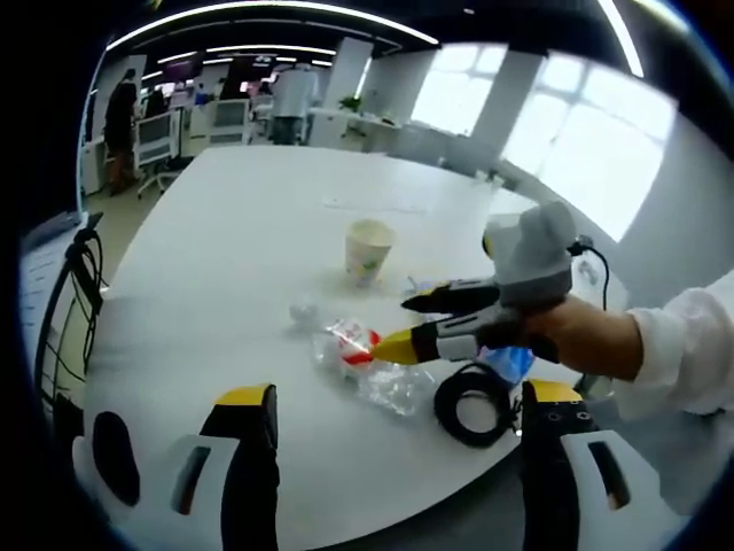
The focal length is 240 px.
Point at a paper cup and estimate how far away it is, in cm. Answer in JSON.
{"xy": [371, 240], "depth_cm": 34.8}
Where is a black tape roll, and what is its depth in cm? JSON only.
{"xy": [467, 383], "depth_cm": 28.5}
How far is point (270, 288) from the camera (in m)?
0.31
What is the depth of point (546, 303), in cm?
16.6
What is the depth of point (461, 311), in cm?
26.0
